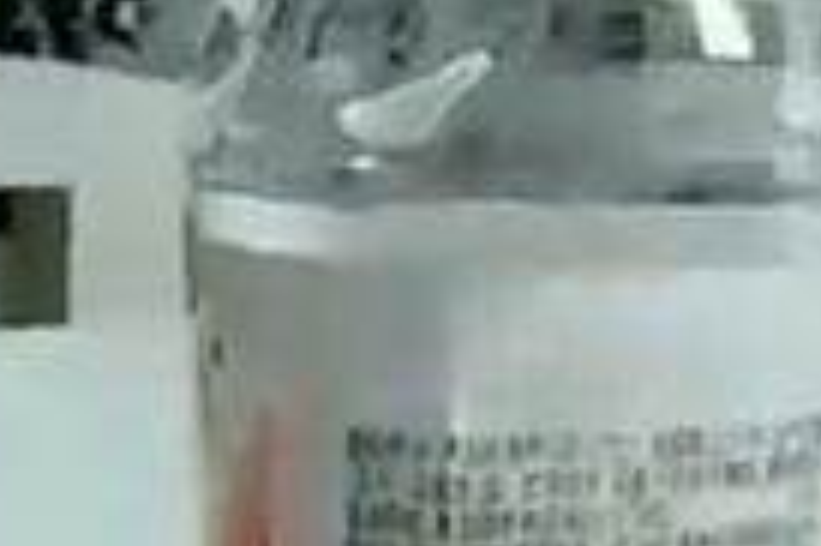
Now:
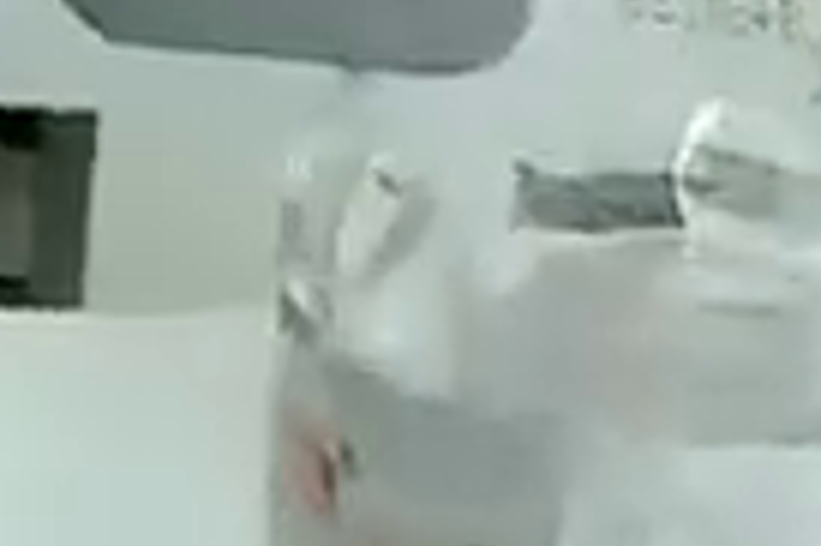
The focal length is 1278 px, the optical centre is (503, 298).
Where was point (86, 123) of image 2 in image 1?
[57, 199]
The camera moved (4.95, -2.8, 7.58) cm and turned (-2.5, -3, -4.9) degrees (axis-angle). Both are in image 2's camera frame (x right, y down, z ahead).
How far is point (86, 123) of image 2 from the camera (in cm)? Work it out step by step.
In image 1: (57, 199)
Lens distortion: too large to triangulate
Estimated depth ~ 196.4 cm
